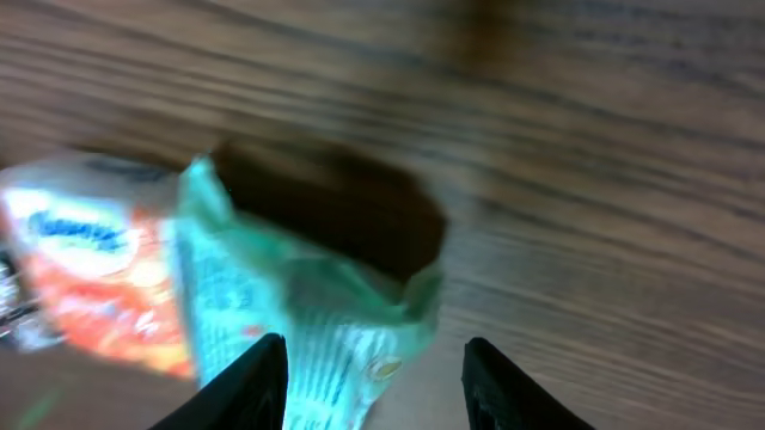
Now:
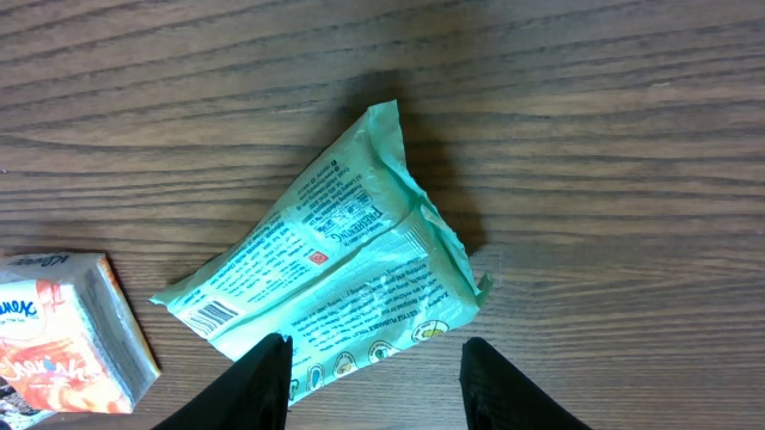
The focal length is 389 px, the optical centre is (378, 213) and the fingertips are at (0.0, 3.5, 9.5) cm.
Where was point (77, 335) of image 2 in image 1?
[162, 289]
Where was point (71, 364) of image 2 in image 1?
[142, 317]
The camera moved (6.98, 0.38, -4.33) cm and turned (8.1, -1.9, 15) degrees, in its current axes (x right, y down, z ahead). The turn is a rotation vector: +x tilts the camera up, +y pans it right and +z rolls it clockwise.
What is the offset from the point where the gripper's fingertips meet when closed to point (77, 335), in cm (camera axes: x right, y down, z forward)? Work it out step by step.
In image 1: (162, 289)
Lens distortion: small
With the camera's turn undone = (162, 289) rotated by (-8.1, 1.9, -15) degrees = (203, 400)
Shift in x = 203 - 77 = 126 px
Pixels from centre = 203 - 378 = -175 px
Depth = (focal length · move right - pixels from centre · move ahead) / shift = (389 · 6.98 - (-175) · (-4.33)) / 126 = (2715.22 - 757.75) / 126 = 1957.47 / 126 = 15.5 cm
Right of the camera ≈ -12.2 cm
Down from the camera ≈ 5.0 cm
From the fingertips = (right, down, depth) - fingertips = (-12.2, 5.0, 15.5) - (0.0, 3.5, 9.5) = (-12.2, 1.5, 6.0) cm
Between the fingers? no
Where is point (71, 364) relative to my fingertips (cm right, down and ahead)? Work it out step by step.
In image 1: (142, 317)
Lens distortion: small
With the camera's turn undone = (142, 317) rotated by (-8.1, 1.9, -15) degrees = (189, 435)
Shift in x = 189 - 71 = 118 px
Pixels from centre = 189 - 378 = -189 px
Depth = (focal length · move right - pixels from centre · move ahead) / shift = (389 · 6.98 - (-189) · (-4.33)) / 118 = (2715.22 - 818.37) / 118 = 1896.85 / 118 = 16.1 cm
Right of the camera ≈ -12.9 cm
Down from the camera ≈ 6.4 cm
From the fingertips = (right, down, depth) - fingertips = (-12.9, 6.4, 16.1) - (0.0, 3.5, 9.5) = (-12.9, 2.9, 6.6) cm
Between the fingers? no
